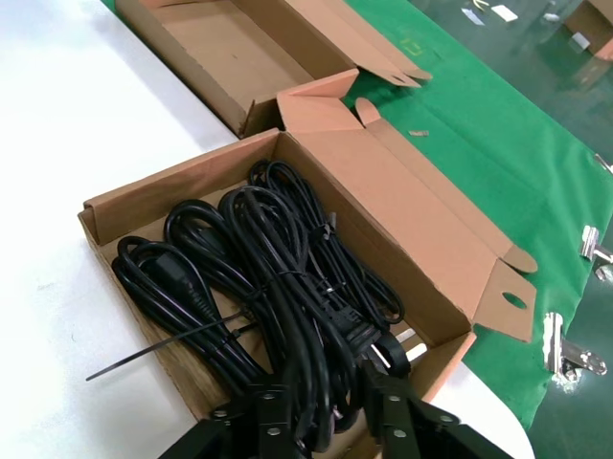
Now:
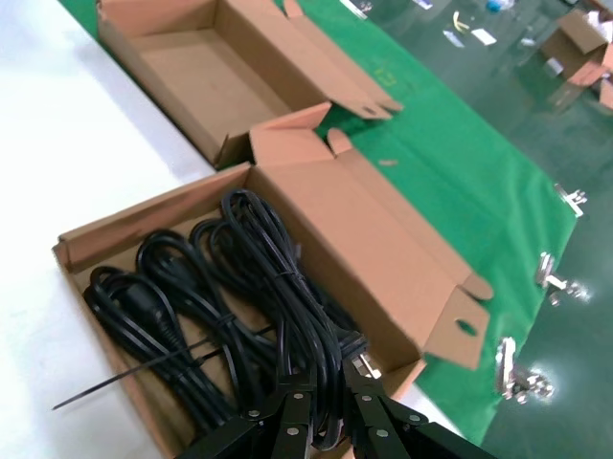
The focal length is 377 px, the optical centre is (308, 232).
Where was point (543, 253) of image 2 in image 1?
[587, 226]
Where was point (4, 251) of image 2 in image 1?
[29, 223]
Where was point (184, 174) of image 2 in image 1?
[209, 144]
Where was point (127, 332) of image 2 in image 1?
[158, 304]
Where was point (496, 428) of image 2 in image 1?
[548, 408]
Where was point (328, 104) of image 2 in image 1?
[355, 71]
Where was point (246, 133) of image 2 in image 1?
[273, 98]
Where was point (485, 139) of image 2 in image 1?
[518, 108]
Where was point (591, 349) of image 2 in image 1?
out of view
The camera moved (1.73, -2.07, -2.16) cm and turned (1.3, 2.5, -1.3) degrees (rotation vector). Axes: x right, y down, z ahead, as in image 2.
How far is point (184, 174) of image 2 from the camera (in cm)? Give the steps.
In image 1: (209, 144)
Lens distortion: small
Corrected for the turn = (209, 144) rotated by (-1.3, -2.5, 1.3) degrees = (194, 150)
Parallax in y = 150 − 174 = -24 px
Pixels from centre = 150 − 232 = -82 px
Depth = (focal length × move down − pixels from centre × move ahead) / parallax = (377 × (-2.07) − (-82) × (-2.16)) / (-24) = (-780.39 − 177.12) / (-24) = -957.51 / (-24) = 39.9 cm
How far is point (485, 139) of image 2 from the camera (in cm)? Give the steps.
In image 1: (518, 108)
Lens distortion: small
Corrected for the turn = (518, 108) rotated by (-1.3, -2.5, 1.3) degrees = (498, 125)
Parallax in y = 125 − 139 = -14 px
Pixels from centre = 125 − 232 = -107 px
Depth = (focal length × move down − pixels from centre × move ahead) / parallax = (377 × (-2.07) − (-107) × (-2.16)) / (-14) = (-780.39 − 231.12) / (-14) = -1011.51 / (-14) = 72.3 cm
